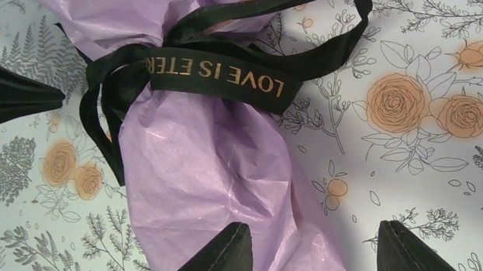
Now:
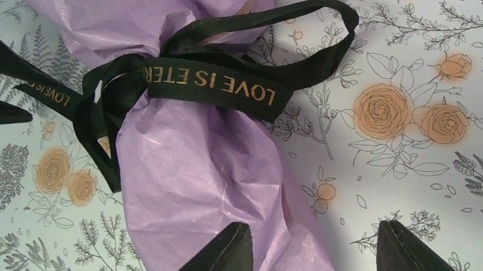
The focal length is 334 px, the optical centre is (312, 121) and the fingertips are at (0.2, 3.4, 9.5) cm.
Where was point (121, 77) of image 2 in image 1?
[124, 68]
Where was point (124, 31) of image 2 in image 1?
[125, 19]
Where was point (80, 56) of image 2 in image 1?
[81, 47]
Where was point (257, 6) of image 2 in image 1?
out of view
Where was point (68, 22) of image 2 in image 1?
[67, 11]
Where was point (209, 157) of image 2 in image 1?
[215, 152]
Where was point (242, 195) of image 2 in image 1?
[249, 192]
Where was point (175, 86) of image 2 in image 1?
[178, 77]
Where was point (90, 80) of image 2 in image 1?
[93, 71]
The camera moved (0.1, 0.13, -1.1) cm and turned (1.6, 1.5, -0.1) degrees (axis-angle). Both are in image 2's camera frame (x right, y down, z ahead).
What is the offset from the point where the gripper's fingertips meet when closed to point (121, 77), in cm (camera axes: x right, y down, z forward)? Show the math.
Match in image 1: (124, 68)
Lens distortion: small
Without the rotation = (124, 68) rotated by (-1.6, -1.5, 0.1) degrees = (113, 76)
Disparity in x = 113 - 121 = -8 px, too small to triangulate
Depth ≈ 21.6 cm
Right of the camera = (x - centre x) × depth / focal length = (121 - 312) × 21.6 / 334 = -12.4 cm
Down from the camera = (y - centre y) × depth / focal length = (77 - 121) × 21.6 / 334 = -2.8 cm
Offset = (right, down, depth) - fingertips = (-12.4, -2.8, 21.6) - (0.2, 3.4, 9.5) = (-12.6, -6.2, 12.1) cm
Between the fingers? no
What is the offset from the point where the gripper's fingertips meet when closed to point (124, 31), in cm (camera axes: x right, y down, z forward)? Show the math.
Match in image 1: (125, 19)
Lens distortion: small
Without the rotation = (125, 19) rotated by (-1.6, -1.5, 0.1) degrees = (115, 27)
Disparity in x = 115 - 124 = -9 px, too small to triangulate
Depth ≈ 21.3 cm
Right of the camera = (x - centre x) × depth / focal length = (124 - 312) × 21.3 / 334 = -12.0 cm
Down from the camera = (y - centre y) × depth / focal length = (31 - 121) × 21.3 / 334 = -5.7 cm
Offset = (right, down, depth) - fingertips = (-12.0, -5.7, 21.3) - (0.2, 3.4, 9.5) = (-12.2, -9.1, 11.8) cm
Between the fingers? no
